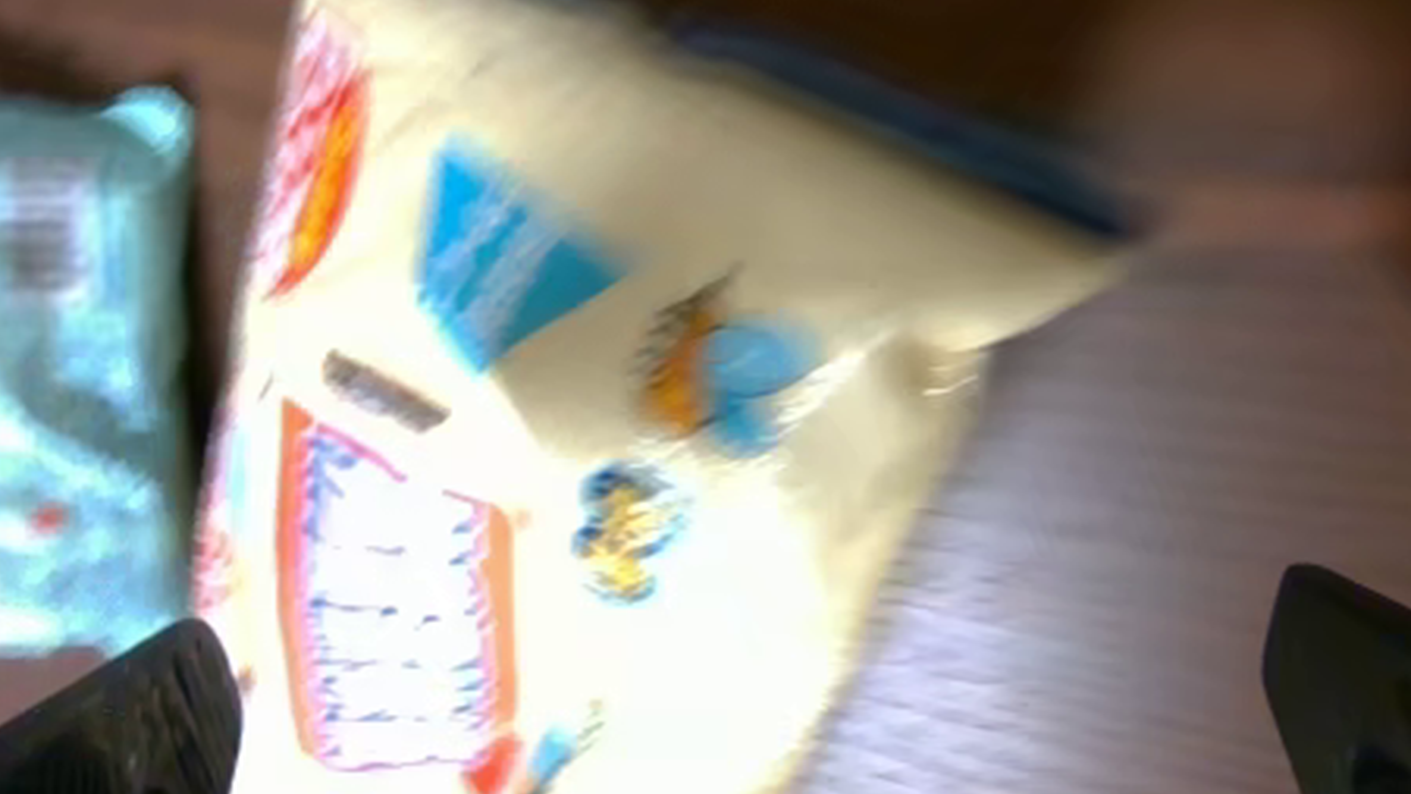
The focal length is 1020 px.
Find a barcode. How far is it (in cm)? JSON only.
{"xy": [48, 183], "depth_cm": 18.9}
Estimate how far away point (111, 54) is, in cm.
20.1
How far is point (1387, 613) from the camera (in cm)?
8.2
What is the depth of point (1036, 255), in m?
0.104
